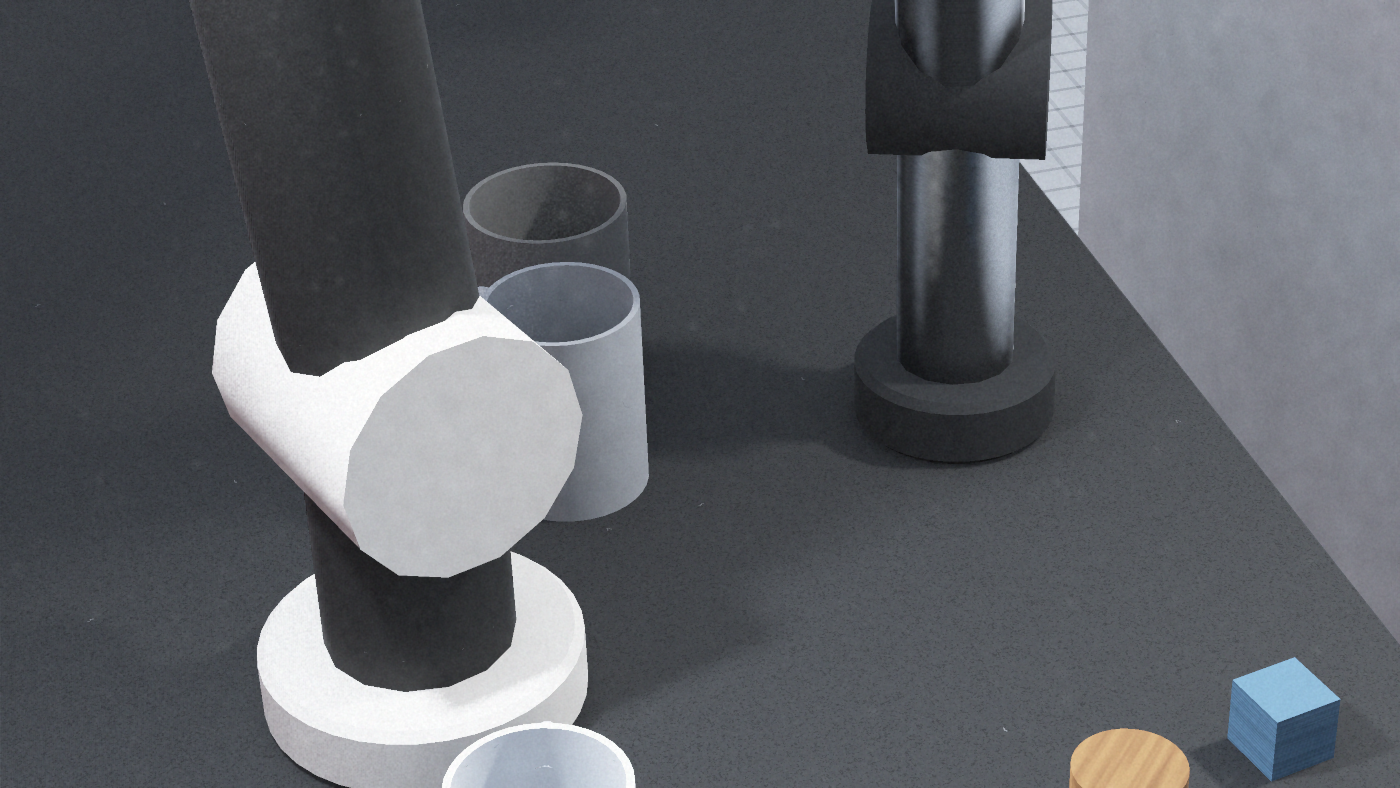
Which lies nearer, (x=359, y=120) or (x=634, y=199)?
(x=359, y=120)

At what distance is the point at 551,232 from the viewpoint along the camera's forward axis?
1478 mm

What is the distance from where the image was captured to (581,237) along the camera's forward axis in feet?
4.579

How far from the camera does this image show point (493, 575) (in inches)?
47.18

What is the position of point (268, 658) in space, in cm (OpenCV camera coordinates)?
(-18.3, 11.2, 122.6)

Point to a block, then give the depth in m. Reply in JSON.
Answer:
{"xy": [1283, 719], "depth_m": 1.176}

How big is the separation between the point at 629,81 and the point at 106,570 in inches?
21.08

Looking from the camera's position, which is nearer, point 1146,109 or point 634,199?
point 634,199

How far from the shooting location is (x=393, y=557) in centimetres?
113.3

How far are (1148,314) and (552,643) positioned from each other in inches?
45.72

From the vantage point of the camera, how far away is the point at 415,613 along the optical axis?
1183 mm

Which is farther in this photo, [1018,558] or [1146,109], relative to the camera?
[1146,109]

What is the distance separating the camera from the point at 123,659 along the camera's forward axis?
128.5cm

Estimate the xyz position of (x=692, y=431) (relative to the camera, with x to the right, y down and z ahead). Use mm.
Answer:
(-4, 19, 1422)

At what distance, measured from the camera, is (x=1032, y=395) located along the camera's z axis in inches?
54.43

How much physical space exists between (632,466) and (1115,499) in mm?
229

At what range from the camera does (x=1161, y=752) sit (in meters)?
0.737

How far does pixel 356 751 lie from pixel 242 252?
1.535ft
